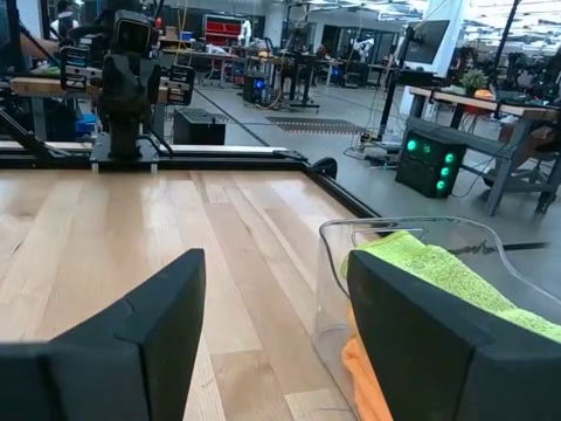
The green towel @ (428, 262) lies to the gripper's right.
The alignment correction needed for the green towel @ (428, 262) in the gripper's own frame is 12.9 cm right and 7.7 cm down.
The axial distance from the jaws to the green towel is 15.1 cm.
